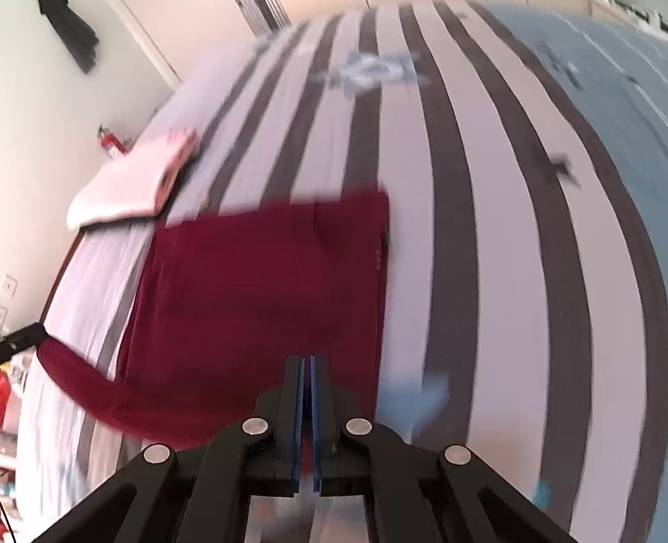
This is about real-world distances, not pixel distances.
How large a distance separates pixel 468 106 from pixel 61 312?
74.2 cm

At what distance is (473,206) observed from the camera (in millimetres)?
277

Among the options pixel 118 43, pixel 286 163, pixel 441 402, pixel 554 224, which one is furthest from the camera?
pixel 118 43

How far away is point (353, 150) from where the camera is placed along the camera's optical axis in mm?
364

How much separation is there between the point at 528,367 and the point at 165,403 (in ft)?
1.005

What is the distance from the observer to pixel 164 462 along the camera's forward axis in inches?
2.21

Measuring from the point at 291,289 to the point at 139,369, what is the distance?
189 mm

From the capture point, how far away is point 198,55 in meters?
1.870

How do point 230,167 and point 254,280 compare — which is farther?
point 230,167

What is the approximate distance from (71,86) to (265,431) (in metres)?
2.324

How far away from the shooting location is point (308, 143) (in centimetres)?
39.7

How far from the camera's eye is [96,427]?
273 mm

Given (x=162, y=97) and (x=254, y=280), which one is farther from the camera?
(x=162, y=97)

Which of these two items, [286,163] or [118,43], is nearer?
[286,163]

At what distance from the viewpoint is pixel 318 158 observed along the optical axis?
0.375 metres

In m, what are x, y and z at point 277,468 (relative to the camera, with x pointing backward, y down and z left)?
(-0.064, 0.047, 0.013)

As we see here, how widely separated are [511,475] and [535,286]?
0.483 ft

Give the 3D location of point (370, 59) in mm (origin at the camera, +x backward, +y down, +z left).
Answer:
(-488, -392, -76)

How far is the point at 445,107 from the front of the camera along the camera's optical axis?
14.20 inches

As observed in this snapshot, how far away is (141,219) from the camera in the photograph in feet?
1.472

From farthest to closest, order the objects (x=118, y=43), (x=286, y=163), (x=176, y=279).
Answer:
(x=118, y=43)
(x=286, y=163)
(x=176, y=279)

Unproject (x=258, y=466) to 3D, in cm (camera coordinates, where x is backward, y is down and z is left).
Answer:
(-6.4, 4.7, 1.7)

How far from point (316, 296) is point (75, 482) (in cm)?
41.3
